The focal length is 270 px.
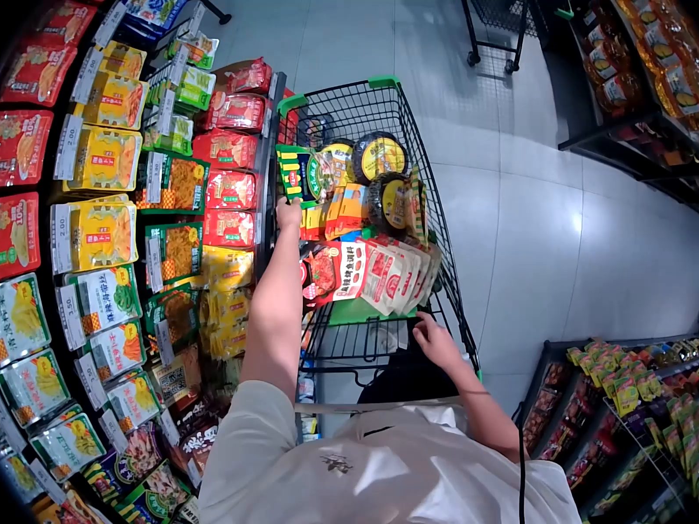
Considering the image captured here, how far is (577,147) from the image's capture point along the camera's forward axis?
1233 millimetres

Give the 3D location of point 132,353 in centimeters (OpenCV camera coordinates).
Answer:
(-48.7, 19.7, 42.7)

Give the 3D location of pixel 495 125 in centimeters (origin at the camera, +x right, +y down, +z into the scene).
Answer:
(89.5, -86.0, 133.3)

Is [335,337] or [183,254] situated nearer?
[183,254]

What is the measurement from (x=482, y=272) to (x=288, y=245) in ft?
4.258

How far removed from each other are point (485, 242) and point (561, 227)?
2.109 feet

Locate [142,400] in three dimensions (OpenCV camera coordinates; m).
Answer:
(-0.493, 0.320, 0.426)

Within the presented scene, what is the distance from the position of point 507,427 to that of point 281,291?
48.9cm

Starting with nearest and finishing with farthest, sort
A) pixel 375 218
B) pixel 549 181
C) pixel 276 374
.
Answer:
pixel 276 374 < pixel 375 218 < pixel 549 181

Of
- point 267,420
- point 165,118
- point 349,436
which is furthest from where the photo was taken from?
point 349,436

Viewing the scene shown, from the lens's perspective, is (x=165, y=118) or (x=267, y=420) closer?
(x=267, y=420)

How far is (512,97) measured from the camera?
4.196ft

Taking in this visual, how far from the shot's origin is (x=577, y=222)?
135.7 cm

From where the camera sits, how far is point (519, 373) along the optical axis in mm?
1570

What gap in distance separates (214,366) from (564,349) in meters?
1.969

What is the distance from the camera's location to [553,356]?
52.61 inches

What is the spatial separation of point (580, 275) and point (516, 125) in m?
1.158

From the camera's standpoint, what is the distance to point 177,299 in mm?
629

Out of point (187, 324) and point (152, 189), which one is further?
point (187, 324)

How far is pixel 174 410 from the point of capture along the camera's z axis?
607mm

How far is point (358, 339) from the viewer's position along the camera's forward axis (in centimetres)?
146.6

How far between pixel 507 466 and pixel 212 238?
98.3 centimetres

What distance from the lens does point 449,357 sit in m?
0.508
